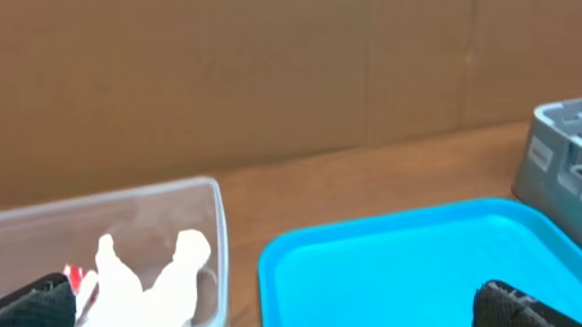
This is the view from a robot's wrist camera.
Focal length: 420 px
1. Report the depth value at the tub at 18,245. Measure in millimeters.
It's 414 millimeters away.
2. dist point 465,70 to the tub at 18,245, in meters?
Around 0.589 meters.
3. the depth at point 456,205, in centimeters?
47.4 centimeters, roughly.
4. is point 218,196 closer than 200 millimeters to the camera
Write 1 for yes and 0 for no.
0
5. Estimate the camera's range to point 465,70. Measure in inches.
I'd estimate 23.2 inches.
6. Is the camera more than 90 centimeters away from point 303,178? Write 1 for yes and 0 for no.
0
